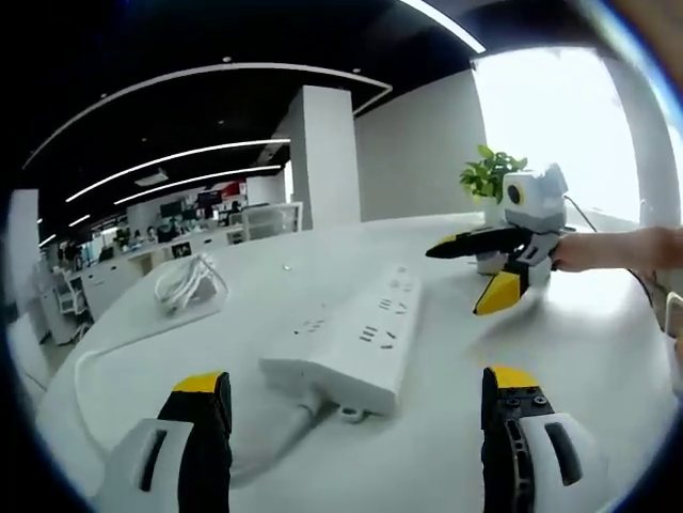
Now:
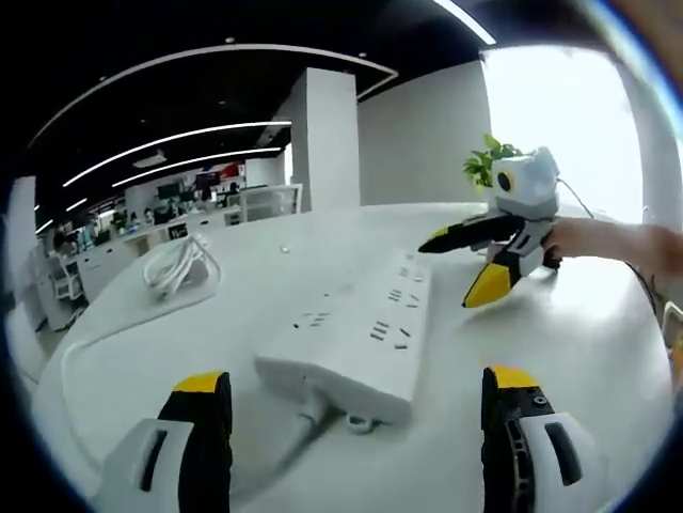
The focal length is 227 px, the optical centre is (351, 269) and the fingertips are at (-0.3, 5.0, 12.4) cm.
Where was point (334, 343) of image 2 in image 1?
[328, 345]
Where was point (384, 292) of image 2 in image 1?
[376, 301]
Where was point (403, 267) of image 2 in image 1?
[395, 279]
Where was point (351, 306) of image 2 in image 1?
[345, 314]
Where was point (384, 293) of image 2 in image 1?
[375, 302]
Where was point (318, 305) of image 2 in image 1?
[316, 314]
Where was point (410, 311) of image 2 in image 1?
[398, 317]
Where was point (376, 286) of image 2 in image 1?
[368, 297]
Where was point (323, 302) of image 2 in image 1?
[320, 312]
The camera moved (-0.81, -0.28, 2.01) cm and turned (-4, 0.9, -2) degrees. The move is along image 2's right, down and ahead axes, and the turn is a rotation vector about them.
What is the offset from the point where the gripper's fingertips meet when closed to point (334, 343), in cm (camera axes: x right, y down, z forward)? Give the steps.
In image 1: (328, 345)
Lens distortion: too large to triangulate
Estimated depth ≈ 11.6 cm
Right of the camera = (x - centre x) * depth / focal length = (334 - 351) * 11.6 / 227 = -0.9 cm
Down from the camera = (y - centre y) * depth / focal length = (343 - 269) * 11.6 / 227 = 3.8 cm
From the fingertips = (right, down, depth) - fingertips = (-0.9, 3.8, 11.6) - (-0.3, 5.0, 12.4) = (-0.6, -1.2, -0.8) cm
Between the fingers? maybe
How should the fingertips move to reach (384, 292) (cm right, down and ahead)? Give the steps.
In image 1: (376, 301)
Lens distortion: small
Without the rotation = (376, 301) rotated by (4, -0.9, 2) degrees = (371, 286)
Shift in x = 371 - 384 = -13 px
Pixels from centre = 371 - 351 = 20 px
Depth = (focal length * move right - pixels from centre * move ahead) / shift = (227 * (-0.81) - 20 * 2.01) / (-13) = (-183.87 - 40.2) / (-13) = -224.07 / (-13) = 17.2 cm
Right of the camera = (x - centre x) * depth / focal length = (384 - 351) * 17.2 / 227 = 2.5 cm
Down from the camera = (y - centre y) * depth / focal length = (292 - 269) * 17.2 / 227 = 1.7 cm
From the fingertips = (right, down, depth) - fingertips = (2.5, 1.7, 17.2) - (-0.3, 5.0, 12.4) = (2.8, -3.3, 4.8) cm
Between the fingers? no
